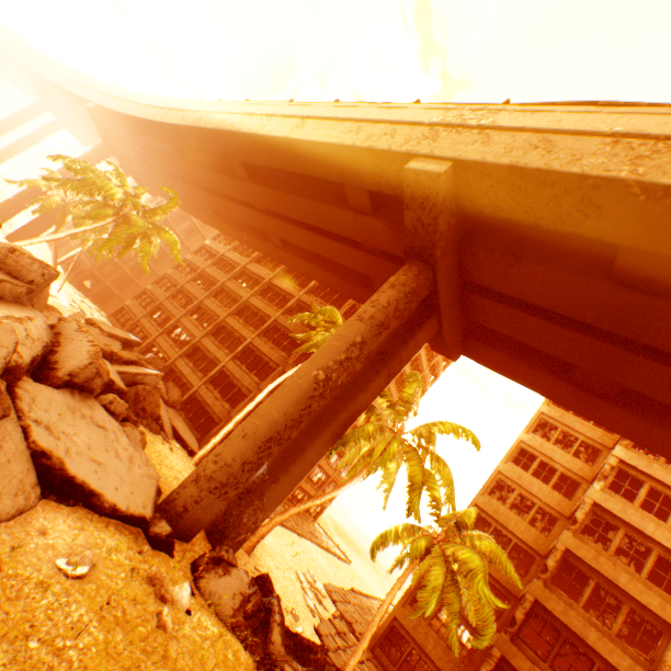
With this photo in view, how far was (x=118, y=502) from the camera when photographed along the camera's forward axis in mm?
8888

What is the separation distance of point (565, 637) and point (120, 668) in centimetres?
1996

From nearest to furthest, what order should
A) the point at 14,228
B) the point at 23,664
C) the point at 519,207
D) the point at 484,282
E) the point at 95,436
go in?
the point at 23,664, the point at 95,436, the point at 519,207, the point at 484,282, the point at 14,228

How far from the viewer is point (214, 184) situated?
30160 millimetres

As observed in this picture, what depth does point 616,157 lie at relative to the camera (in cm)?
947

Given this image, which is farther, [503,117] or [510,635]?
[510,635]

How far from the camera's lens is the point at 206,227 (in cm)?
5627

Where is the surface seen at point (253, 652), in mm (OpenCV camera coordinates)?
(-2074, 8042, 8790)

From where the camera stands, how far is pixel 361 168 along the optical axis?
1568 centimetres

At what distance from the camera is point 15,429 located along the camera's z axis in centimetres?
726

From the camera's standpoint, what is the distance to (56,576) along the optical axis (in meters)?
6.05

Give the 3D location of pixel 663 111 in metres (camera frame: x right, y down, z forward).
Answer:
(8.93, -6.10, 9.72)

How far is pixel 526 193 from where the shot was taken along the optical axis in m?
11.1

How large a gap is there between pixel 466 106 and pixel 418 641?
2849cm

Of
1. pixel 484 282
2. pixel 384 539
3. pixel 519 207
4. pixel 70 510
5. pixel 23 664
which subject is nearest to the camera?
pixel 23 664

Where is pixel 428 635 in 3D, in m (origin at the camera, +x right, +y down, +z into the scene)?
(5.69, 18.44, 21.48)

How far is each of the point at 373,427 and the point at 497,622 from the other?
16311 mm

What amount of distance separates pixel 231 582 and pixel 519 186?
14.9 metres

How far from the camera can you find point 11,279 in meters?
9.70

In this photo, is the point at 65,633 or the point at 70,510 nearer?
the point at 65,633

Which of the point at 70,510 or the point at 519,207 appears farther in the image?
the point at 519,207

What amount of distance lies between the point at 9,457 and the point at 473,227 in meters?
16.1

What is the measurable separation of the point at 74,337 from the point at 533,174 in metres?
14.7
